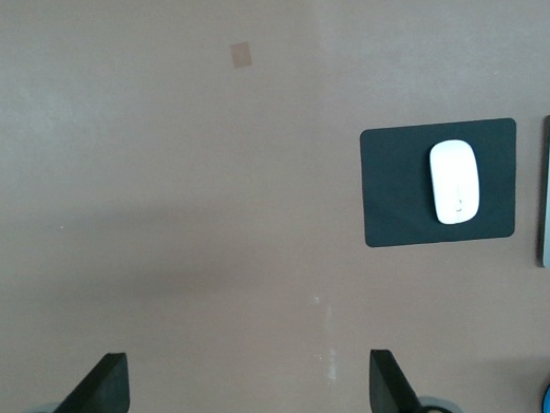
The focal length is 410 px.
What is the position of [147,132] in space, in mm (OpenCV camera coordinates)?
(-171, -99, 547)

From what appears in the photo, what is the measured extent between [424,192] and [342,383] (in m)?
0.306

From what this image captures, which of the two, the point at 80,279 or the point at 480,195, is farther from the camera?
the point at 80,279

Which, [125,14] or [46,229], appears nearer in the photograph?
[125,14]

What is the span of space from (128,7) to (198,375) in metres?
0.520

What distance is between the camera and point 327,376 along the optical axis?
606mm

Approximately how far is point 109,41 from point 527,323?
69.4 centimetres

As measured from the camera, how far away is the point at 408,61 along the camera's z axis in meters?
0.521

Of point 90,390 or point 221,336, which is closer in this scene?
point 90,390

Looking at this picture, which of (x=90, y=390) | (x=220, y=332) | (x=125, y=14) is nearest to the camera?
(x=90, y=390)

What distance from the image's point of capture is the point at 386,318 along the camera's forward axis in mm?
587

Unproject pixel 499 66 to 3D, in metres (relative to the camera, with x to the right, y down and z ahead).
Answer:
(0.288, -0.180, 0.518)

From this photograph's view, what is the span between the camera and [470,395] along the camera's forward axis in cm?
60.5

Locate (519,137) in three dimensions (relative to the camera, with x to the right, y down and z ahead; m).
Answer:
(0.323, -0.091, 0.535)

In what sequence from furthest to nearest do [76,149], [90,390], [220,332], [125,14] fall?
[220,332] → [76,149] → [125,14] → [90,390]

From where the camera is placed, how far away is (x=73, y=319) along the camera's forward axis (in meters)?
0.601

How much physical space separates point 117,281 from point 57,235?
0.106 meters

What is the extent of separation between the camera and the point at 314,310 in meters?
0.587

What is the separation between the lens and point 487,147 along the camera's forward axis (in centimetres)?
53.8

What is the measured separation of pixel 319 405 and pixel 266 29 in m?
0.540

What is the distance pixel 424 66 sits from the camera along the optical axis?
521 mm

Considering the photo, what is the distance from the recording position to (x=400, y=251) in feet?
1.863

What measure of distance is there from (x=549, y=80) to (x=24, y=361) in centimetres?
83.8
